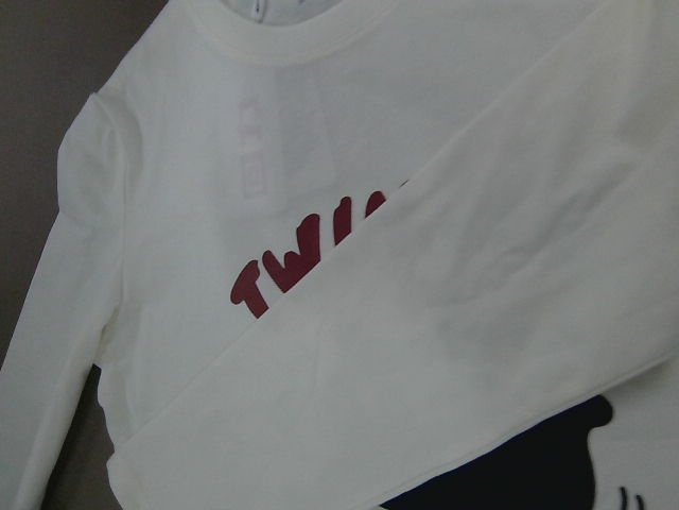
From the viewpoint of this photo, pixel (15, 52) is 44.2 cm away.
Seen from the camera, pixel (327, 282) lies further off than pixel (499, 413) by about 4.5 cm.
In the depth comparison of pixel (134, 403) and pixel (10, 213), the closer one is pixel (134, 403).
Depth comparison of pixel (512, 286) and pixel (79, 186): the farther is pixel (79, 186).
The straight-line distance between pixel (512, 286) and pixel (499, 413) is 6.6 cm.
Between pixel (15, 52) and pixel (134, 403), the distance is 33.6 cm.
